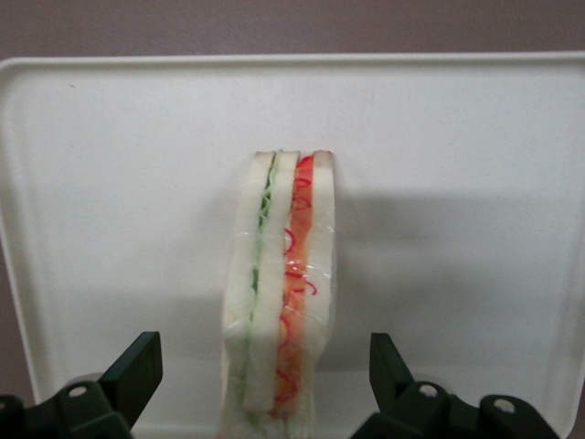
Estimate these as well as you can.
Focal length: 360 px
Of pixel (248, 316) and pixel (293, 156), the one sitting further away is pixel (293, 156).
In this image, the depth of pixel (558, 234) is roughly 22.1cm.
The sandwich at (281, 292) lies at roughly 15.5cm from the camera.
The estimated depth of pixel (150, 71) from the camera is 20.7cm.
Of pixel (450, 386) and pixel (528, 179), nearest the camera position is pixel (528, 179).
From the viewpoint of this photo, pixel (435, 292) is 23.3cm away.
The direct distance between pixel (293, 156) and the sandwich at (281, 292) works out to 8.9cm.
